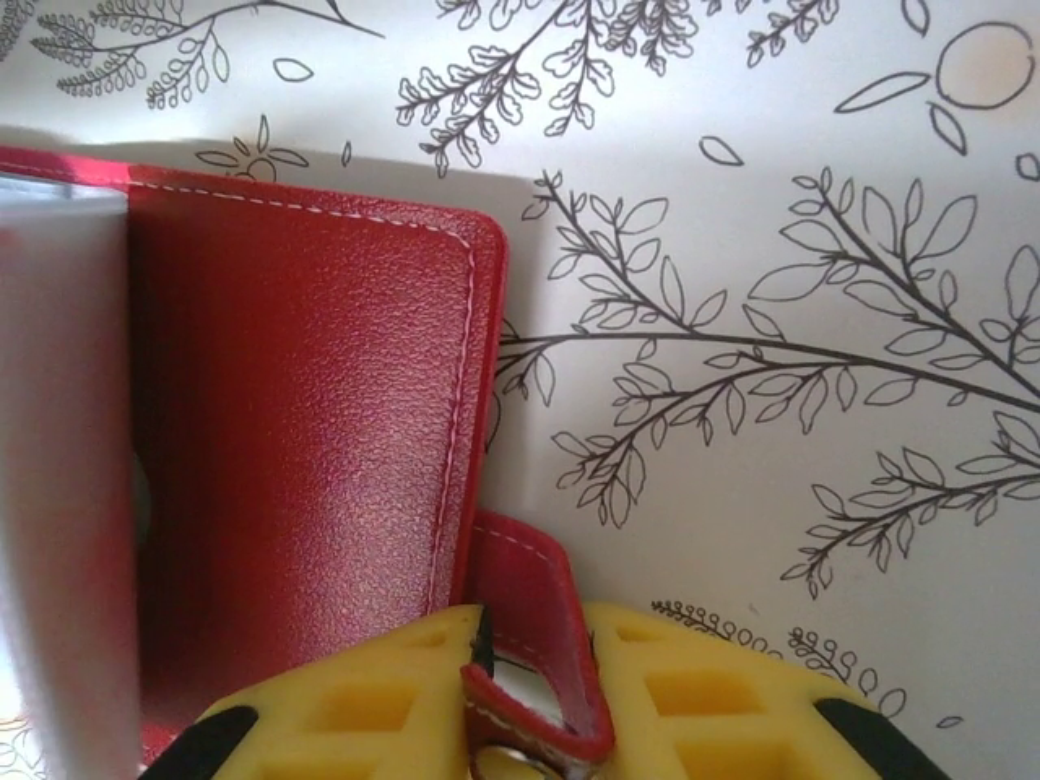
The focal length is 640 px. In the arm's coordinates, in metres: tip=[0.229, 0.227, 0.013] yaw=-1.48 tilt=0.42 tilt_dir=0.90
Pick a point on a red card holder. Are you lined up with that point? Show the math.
Red card holder: at (316, 329)
Spot straight below the gripper: (532, 631)
Offset right in the image ≈ -0.029 m
Offset up in the image ≈ 0.045 m
Image right, in the arm's axes = (cos(yaw), sin(yaw)) = (cos(-1.48), sin(-1.48)) = (0.091, -0.996)
Image up, in the arm's axes = (-sin(yaw), cos(yaw)) = (0.996, 0.091)
Move = offset right * image right + offset up * image up = -0.029 * (0.091, -0.996) + 0.045 * (0.996, 0.091) = (0.042, 0.033) m
Goal = tip + move = (0.229, 0.227) + (0.042, 0.033) = (0.271, 0.260) m
Distance to move = sqrt(0.042^2 + 0.033^2) = 0.053 m
Lined up (within 0.02 m)? 0.053 >= 0.02, so no
